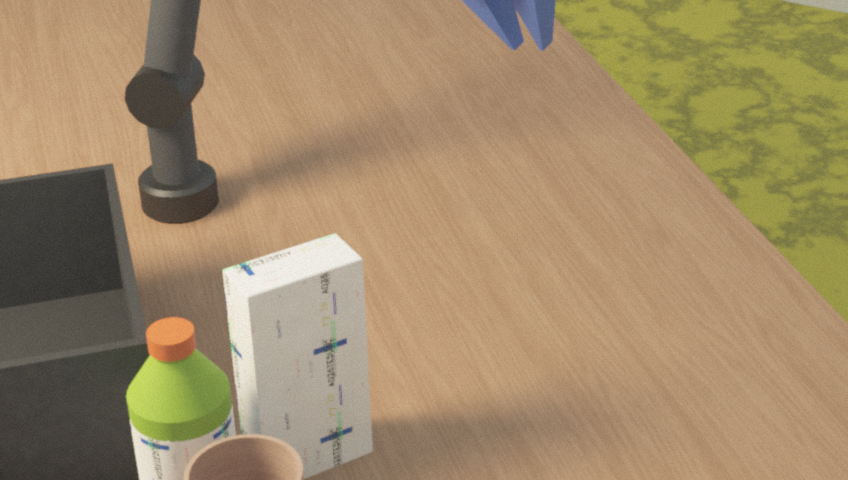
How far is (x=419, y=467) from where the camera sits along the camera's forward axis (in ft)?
3.44

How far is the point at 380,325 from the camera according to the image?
1.20 meters

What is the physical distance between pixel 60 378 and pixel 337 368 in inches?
7.31

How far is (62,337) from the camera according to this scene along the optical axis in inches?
46.75

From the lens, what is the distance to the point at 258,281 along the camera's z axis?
952 millimetres

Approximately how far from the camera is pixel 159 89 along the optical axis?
126.9 centimetres

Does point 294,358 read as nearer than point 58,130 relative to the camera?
Yes

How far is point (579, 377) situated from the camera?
1.13 metres

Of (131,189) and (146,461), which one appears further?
(131,189)

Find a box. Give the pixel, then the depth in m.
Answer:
[303, 350], 0.983 m

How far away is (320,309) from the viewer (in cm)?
97.4

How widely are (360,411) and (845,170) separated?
90.02 inches

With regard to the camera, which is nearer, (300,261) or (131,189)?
(300,261)

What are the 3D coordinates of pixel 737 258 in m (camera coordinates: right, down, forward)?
(0.273, 0.016, 1.271)

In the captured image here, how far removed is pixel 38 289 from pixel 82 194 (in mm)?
97

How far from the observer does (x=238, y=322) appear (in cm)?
97.0

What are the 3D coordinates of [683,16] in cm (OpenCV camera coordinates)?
(67.6, -58.3, 380.7)

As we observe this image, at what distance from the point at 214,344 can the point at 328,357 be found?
0.688 feet
